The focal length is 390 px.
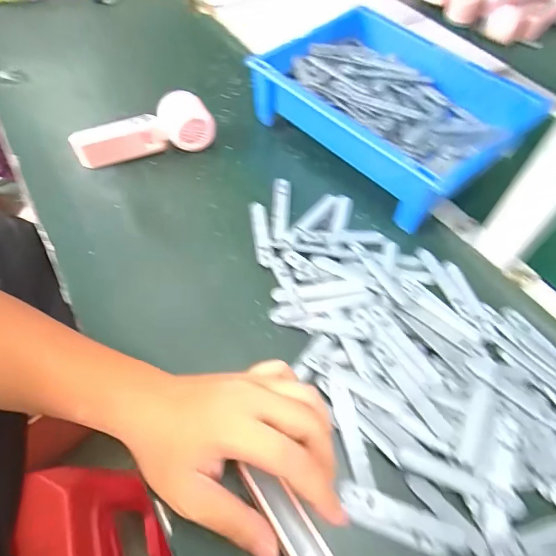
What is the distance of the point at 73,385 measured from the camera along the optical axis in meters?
0.271

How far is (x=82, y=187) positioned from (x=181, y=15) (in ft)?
1.680

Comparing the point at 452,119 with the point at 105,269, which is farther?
the point at 452,119

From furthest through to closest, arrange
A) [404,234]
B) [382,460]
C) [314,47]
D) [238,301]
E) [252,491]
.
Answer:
[314,47] → [404,234] → [238,301] → [382,460] → [252,491]

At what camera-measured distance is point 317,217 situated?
467 millimetres

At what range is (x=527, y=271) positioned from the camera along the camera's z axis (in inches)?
17.19

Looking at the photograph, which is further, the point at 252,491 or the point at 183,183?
the point at 183,183

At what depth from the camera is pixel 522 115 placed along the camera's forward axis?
45.1 centimetres

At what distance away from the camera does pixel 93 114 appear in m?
0.596

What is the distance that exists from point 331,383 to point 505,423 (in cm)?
14.6

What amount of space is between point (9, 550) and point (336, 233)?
484mm

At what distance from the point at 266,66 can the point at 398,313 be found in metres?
0.345

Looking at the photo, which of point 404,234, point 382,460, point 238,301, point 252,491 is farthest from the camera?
point 404,234

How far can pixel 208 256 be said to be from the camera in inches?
16.99

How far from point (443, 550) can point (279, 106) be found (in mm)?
502

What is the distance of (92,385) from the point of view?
0.272 meters

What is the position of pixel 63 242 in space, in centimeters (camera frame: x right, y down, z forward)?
(-23.5, -3.9, 42.9)

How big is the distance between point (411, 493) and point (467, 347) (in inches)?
5.60

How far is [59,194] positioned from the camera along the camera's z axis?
465 mm

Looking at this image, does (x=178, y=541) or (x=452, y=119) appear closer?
(x=178, y=541)

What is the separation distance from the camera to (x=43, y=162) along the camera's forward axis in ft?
1.642

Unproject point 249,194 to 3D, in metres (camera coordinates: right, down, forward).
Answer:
(-0.036, -0.104, 0.488)

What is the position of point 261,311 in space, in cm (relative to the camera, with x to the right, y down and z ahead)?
(-1.6, 3.4, 39.2)
